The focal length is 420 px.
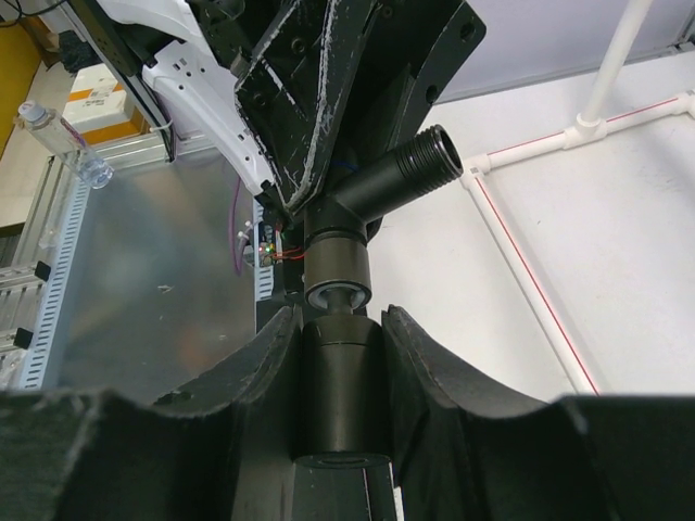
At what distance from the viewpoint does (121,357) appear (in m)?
0.62

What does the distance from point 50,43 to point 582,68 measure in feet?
9.47

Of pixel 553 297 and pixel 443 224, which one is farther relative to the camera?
pixel 443 224

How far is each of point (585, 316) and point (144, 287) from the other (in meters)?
0.65

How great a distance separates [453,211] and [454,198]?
0.03 m

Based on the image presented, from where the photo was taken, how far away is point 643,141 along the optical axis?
2.190ft

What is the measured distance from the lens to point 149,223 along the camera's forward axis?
2.462ft

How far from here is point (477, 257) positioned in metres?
0.61

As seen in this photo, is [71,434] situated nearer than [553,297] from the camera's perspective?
Yes

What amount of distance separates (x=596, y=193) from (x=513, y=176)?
4.85 inches

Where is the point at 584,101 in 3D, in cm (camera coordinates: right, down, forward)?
(41.1, -28.6, 73.0)

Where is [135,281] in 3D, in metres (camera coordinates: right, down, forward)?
(-0.350, 0.026, 0.690)

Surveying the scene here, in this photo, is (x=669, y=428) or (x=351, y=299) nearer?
(x=669, y=428)

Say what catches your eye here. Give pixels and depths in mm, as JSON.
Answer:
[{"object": "side stem", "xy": [407, 168], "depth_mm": 142}, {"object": "short black cylinder", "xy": [342, 380], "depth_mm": 107}]

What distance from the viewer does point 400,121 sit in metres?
0.18

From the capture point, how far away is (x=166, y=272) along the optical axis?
2.258ft

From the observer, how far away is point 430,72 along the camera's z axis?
0.19 metres

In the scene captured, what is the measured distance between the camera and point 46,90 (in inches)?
92.22
